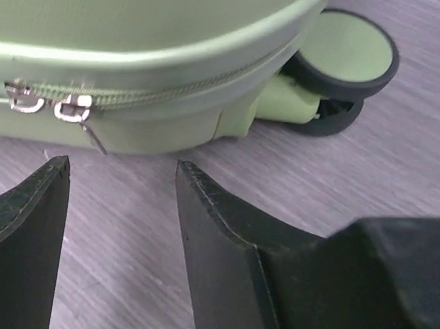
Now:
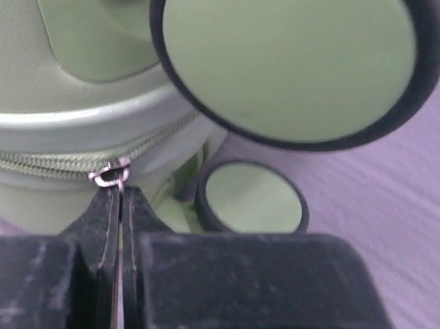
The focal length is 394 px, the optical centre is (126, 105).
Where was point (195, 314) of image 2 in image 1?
on the gripper
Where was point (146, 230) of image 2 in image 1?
on the gripper
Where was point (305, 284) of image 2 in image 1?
on the gripper
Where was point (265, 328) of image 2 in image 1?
on the gripper
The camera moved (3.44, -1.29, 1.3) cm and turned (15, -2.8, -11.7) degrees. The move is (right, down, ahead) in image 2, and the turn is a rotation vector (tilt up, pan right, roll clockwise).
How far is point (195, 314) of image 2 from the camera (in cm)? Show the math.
Match in image 1: it moves with the camera, so can't triangulate
Depth by eye ≈ 3.1 cm
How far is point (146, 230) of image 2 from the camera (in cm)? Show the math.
Match in image 1: it moves with the camera, so can't triangulate
Depth by eye ≈ 8.4 cm
